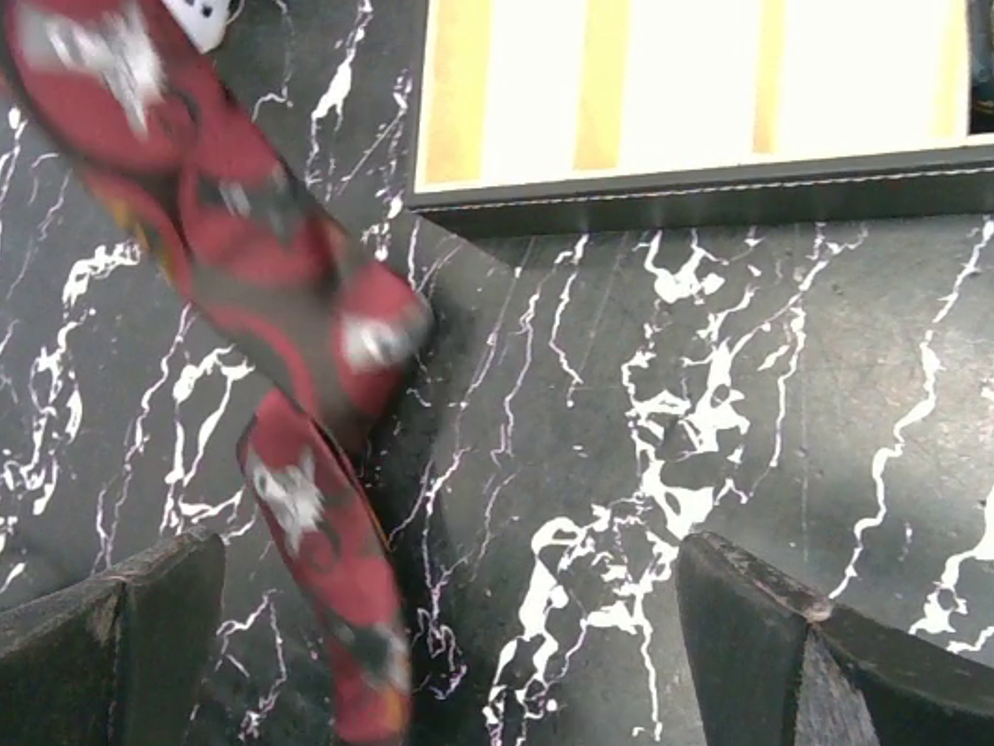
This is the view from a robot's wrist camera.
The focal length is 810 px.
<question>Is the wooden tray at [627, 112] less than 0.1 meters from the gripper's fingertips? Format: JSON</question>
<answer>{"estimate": false}</answer>
